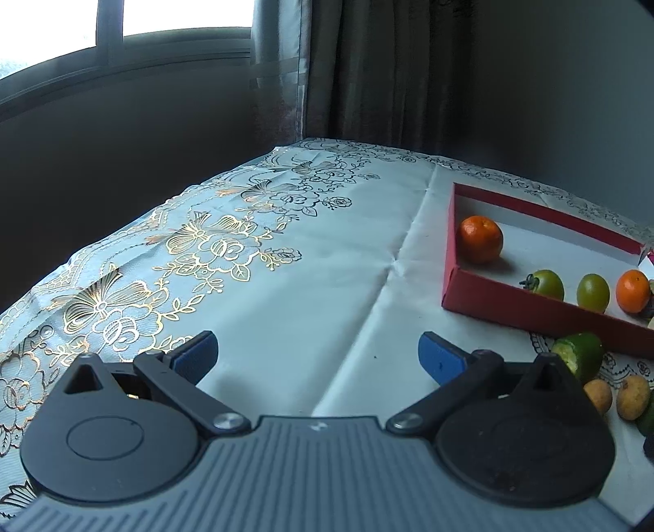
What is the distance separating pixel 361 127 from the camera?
28.82 inches

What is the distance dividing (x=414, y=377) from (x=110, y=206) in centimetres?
74.7

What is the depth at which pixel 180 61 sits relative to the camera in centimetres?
56.2

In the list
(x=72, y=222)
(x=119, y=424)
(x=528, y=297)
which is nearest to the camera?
(x=119, y=424)

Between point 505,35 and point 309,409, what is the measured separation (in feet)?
4.543

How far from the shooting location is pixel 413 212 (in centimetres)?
33.0

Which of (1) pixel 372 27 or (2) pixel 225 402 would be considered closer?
(2) pixel 225 402

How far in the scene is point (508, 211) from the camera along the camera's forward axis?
304 mm

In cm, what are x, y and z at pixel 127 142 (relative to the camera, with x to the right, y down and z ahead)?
(-44.9, -27.5, 57.6)

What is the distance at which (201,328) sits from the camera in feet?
0.586

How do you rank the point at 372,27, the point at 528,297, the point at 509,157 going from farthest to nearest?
the point at 509,157
the point at 372,27
the point at 528,297

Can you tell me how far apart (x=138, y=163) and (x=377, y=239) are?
63.1cm

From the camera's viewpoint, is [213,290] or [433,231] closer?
[213,290]

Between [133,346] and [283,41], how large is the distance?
2.286 feet

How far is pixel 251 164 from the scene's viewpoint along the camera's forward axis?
1.560ft

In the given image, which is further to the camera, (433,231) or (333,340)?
(433,231)

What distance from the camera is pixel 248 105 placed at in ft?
2.369

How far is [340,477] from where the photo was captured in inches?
1.71

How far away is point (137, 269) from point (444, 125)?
1.191 meters

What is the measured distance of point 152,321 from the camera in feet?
0.585

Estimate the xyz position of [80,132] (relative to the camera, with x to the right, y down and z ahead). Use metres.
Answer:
(-0.540, -0.288, 0.486)

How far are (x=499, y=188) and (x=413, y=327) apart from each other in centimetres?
37.6

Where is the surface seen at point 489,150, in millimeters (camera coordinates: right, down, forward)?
(713, -457, 1075)
